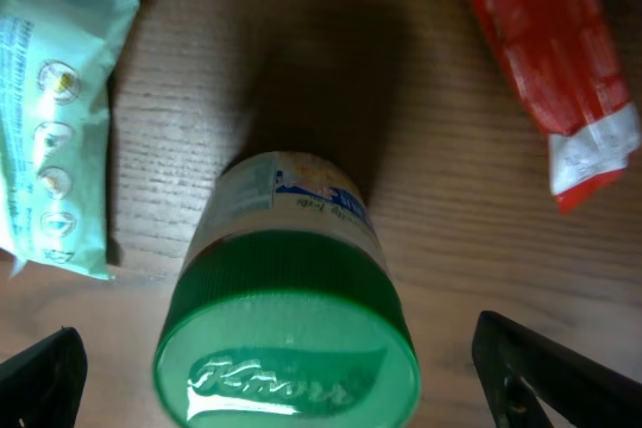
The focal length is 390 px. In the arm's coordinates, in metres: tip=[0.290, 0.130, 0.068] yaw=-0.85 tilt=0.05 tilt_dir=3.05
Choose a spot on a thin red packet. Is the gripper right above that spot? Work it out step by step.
Thin red packet: pixel (548, 35)
Where the gripper would land: (268, 353)
Error right in the image: about 0.082 m
Error up in the image: about 0.070 m
Image right, in the arm's axes = (cos(yaw), sin(yaw)) = (cos(-0.85), sin(-0.85)) = (0.660, -0.751)
Image up, in the arm's axes = (-sin(yaw), cos(yaw)) = (0.751, 0.660)
Move = error right * image right + error up * image up = 0.082 * (0.660, -0.751) + 0.070 * (0.751, 0.660) = (0.107, -0.015) m
Goal = tip + move = (0.290, 0.130) + (0.107, -0.015) = (0.397, 0.115) m
Length of the move = sqrt(0.107^2 + (-0.015)^2) = 0.108 m
Lined up (within 0.02 m)? 0.108 >= 0.02, so no
